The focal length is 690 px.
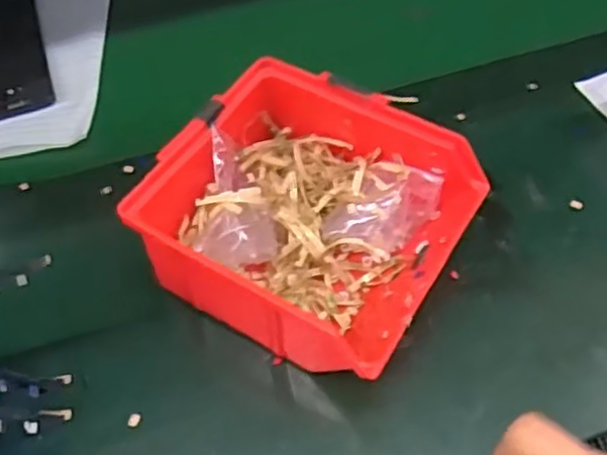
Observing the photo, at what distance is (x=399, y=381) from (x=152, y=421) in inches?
4.55

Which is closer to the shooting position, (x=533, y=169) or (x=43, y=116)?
(x=533, y=169)

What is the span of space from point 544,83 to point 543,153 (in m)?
0.058

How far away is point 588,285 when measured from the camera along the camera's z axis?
13.69 inches

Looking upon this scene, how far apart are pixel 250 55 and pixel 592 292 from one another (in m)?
0.317

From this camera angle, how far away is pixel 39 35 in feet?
1.622

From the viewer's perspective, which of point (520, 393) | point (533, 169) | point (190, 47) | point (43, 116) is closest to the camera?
point (520, 393)

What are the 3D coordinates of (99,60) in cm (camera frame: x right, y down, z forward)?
(-14.1, -11.6, 47.2)

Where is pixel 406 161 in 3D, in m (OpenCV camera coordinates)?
(0.051, -0.033, 0.342)

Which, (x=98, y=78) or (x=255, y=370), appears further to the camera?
(x=98, y=78)

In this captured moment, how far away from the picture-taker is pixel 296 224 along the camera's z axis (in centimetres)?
33.9

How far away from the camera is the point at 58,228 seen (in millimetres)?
387

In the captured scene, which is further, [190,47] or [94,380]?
[190,47]

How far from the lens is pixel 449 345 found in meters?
0.333

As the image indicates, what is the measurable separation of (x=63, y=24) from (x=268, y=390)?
0.327 meters

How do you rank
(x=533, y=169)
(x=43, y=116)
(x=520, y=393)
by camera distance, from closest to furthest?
(x=520, y=393), (x=533, y=169), (x=43, y=116)

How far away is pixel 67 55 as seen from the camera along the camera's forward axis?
0.479 meters

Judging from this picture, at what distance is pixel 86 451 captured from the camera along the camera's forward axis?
1.015ft

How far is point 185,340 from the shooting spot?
34.2 cm

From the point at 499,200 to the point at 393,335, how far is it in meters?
0.124

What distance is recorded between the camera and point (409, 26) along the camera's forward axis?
546mm

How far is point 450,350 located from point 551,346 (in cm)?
4.8

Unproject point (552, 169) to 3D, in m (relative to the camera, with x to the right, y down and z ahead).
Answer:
(0.142, -0.033, 0.389)
